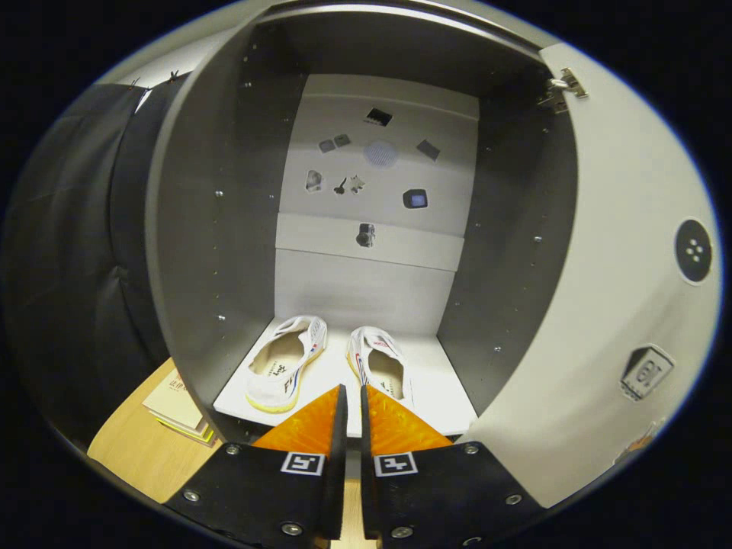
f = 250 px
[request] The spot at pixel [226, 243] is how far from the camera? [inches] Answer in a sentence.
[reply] Along the camera's viewing axis, the spot at pixel [226, 243] is 10.6 in out.
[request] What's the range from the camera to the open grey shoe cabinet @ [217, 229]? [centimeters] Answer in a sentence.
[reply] In camera coordinates, the open grey shoe cabinet @ [217, 229] has a depth of 24.3 cm.
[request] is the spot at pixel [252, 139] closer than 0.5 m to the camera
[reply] yes
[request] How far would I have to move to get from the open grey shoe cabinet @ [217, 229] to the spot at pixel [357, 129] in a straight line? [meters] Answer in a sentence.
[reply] A straight line from the open grey shoe cabinet @ [217, 229] to the spot at pixel [357, 129] would be 0.342 m long.
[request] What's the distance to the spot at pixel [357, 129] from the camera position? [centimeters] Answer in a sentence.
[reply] In camera coordinates, the spot at pixel [357, 129] has a depth of 40.3 cm.
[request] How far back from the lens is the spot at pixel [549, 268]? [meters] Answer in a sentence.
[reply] The distance from the camera to the spot at pixel [549, 268] is 0.204 m.
